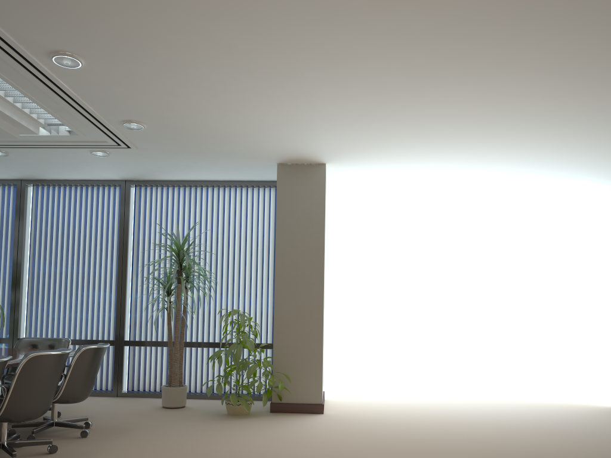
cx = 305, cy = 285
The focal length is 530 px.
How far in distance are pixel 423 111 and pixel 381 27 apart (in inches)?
58.9

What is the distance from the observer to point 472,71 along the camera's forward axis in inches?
157

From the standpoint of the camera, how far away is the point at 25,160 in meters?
6.55

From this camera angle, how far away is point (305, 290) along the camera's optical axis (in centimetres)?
639

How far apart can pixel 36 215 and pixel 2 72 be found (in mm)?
3851

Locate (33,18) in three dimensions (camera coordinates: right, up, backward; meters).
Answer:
(-1.76, 1.72, -3.39)

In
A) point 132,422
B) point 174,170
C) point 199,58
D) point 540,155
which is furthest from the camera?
point 174,170

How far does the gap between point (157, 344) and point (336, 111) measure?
4.17 metres

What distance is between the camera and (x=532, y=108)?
4687 mm

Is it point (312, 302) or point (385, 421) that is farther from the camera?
point (312, 302)

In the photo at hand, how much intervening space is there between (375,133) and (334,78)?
1.32 metres

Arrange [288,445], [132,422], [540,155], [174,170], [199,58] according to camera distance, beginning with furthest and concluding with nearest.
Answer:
[174,170] → [540,155] → [132,422] → [288,445] → [199,58]

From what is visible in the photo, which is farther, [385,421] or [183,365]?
[183,365]

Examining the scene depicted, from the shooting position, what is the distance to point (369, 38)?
3.56 meters

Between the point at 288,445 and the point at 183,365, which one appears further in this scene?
the point at 183,365

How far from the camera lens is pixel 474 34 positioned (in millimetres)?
3489

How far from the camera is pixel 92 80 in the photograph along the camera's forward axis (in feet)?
14.1

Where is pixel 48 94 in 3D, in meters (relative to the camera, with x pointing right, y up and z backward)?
(-2.22, 1.64, -4.53)

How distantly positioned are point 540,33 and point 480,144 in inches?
87.2

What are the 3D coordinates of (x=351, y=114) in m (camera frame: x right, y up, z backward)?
(0.43, 1.59, -4.89)

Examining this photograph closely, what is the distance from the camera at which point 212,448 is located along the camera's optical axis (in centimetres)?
455

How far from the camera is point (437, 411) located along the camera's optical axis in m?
6.62

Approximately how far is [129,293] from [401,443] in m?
4.50
